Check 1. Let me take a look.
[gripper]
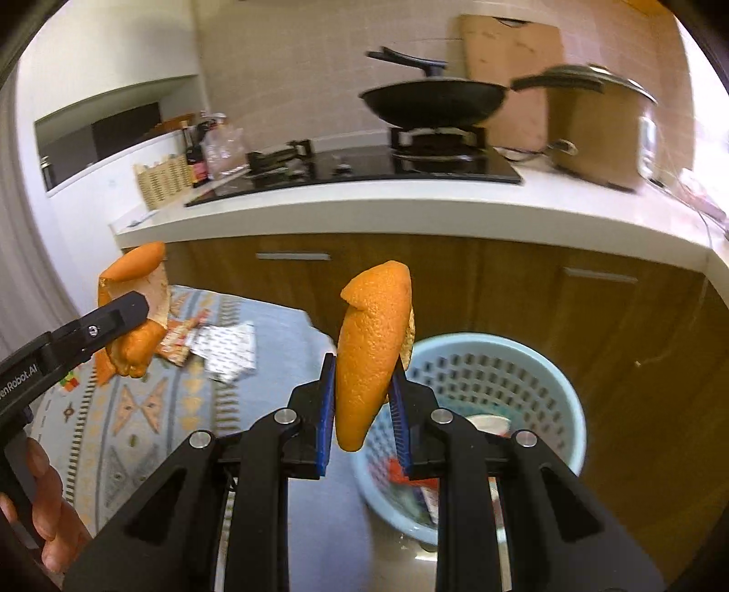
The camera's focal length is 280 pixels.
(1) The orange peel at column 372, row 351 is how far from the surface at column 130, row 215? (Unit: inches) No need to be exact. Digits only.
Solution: 39
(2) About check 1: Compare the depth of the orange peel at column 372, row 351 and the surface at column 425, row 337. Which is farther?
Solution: surface at column 425, row 337
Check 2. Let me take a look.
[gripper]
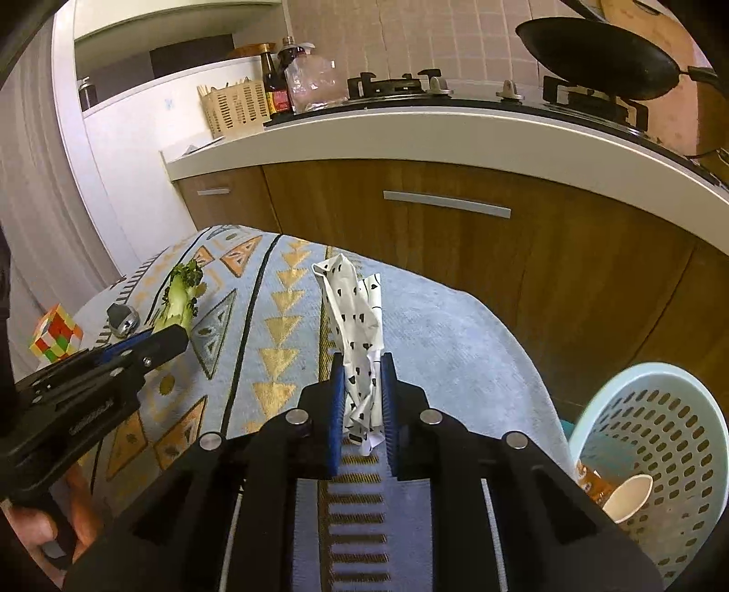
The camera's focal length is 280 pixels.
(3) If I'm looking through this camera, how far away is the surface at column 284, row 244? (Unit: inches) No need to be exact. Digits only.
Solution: 11
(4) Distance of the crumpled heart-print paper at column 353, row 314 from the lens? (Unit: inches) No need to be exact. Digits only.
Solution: 5
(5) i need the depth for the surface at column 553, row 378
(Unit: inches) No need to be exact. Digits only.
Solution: 14
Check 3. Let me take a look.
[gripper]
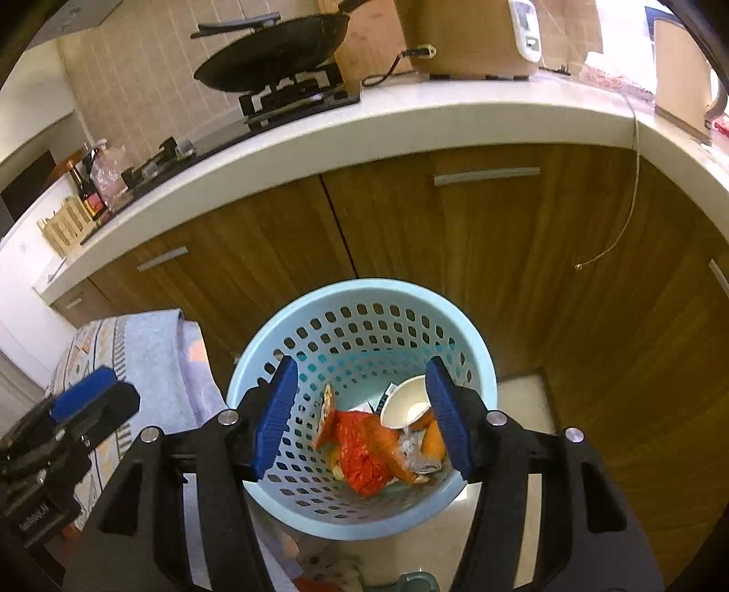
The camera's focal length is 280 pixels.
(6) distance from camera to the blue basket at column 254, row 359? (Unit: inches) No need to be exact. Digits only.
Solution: 12
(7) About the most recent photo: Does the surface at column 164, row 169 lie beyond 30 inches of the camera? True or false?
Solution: False
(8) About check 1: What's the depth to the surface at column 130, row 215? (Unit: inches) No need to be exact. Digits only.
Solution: 26
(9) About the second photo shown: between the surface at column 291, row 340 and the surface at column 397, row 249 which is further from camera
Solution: surface at column 397, row 249
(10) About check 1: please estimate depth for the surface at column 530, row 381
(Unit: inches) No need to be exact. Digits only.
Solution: 13
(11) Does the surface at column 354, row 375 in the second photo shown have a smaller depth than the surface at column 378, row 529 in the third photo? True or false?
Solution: True
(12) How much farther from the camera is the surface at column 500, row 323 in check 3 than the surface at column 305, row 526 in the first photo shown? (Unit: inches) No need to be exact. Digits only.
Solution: 15
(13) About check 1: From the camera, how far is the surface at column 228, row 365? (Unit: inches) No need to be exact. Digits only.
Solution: 11
